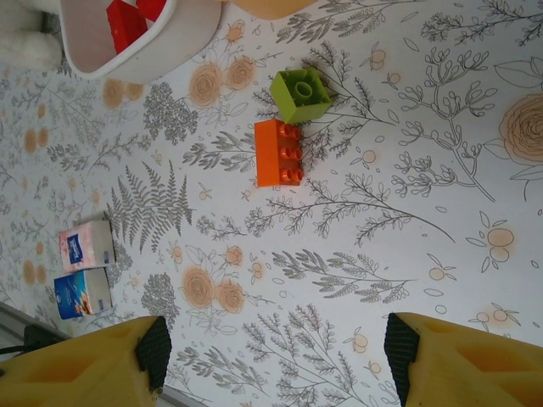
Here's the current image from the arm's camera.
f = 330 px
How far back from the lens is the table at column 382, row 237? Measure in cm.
That's 23.0 centimeters.

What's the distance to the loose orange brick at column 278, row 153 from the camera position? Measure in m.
About 0.237 meters from the camera.

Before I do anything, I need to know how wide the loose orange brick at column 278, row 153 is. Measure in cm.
Approximately 3.6 centimeters.

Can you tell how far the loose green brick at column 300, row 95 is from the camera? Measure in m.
I'd say 0.231 meters.

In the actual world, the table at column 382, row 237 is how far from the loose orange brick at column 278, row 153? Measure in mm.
It's about 94 millimeters.

